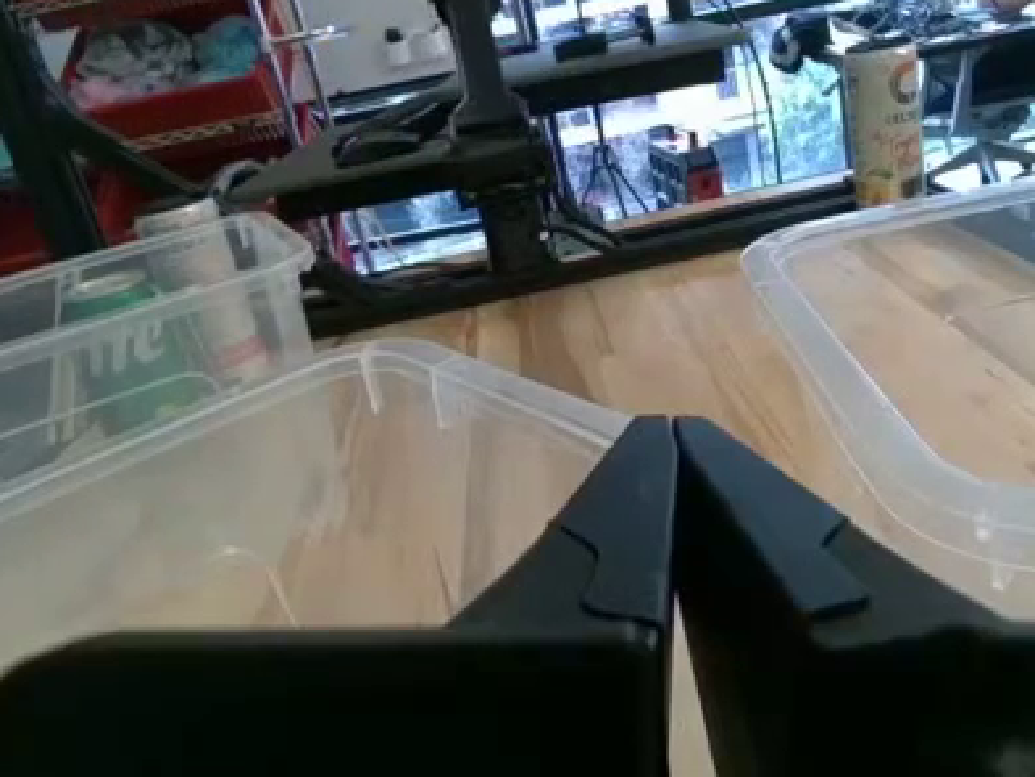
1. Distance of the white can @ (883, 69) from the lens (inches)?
26.6 in
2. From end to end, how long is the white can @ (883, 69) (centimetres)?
12.3 cm
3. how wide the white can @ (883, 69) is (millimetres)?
55 mm
